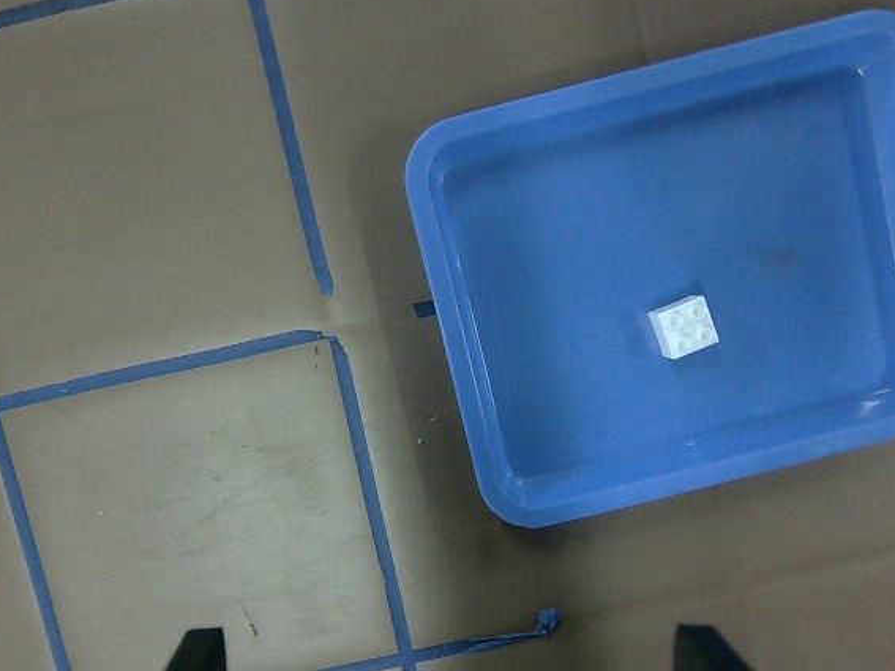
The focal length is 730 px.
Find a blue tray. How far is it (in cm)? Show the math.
Pixel: (725, 174)
Endpoints: (643, 69), (744, 476)
Size in the image = sqrt((744 - 643)^2 + (476 - 69)^2) = 419 px
Real size: about 27.0 cm
Distance = focal length * real size / size in the image = 730 * 27.0 / 419 = 47.0 cm
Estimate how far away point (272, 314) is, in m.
0.50
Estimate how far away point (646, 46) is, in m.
0.48
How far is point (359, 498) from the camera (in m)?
0.51
